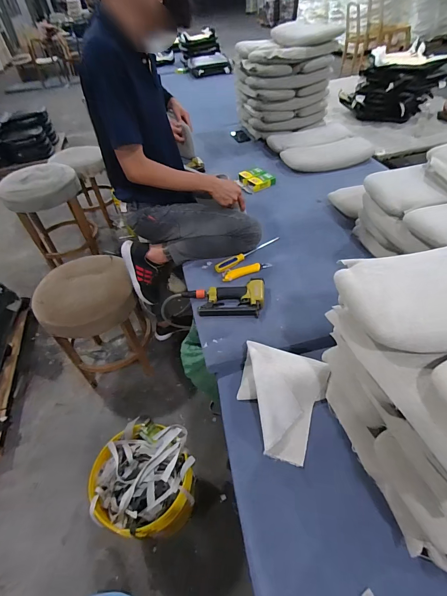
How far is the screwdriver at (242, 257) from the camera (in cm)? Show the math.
Edge pixels: (215, 270), (278, 237)
Real size across the view ≈ 25.6 cm
Apparent size = √((278 - 215)² + (270 - 237)²) = 71 px
Focal length ≈ 310 px
Depth = focal length · real size / apparent size = 310 · 25.6 / 71 = 111.8 cm
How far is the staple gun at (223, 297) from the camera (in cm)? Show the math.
Edge pixels: (181, 296), (263, 280)
Real size across the view ≈ 25.7 cm
Apparent size = √((263 - 181)² + (296 - 280)²) = 84 px
Depth = focal length · real size / apparent size = 310 · 25.7 / 84 = 94.8 cm
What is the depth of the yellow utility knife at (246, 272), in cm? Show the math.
Edge pixels: (222, 279), (271, 264)
Real size across the view ≈ 17.4 cm
Apparent size = √((271 - 222)² + (279 - 264)²) = 51 px
Depth = focal length · real size / apparent size = 310 · 17.4 / 51 = 105.8 cm
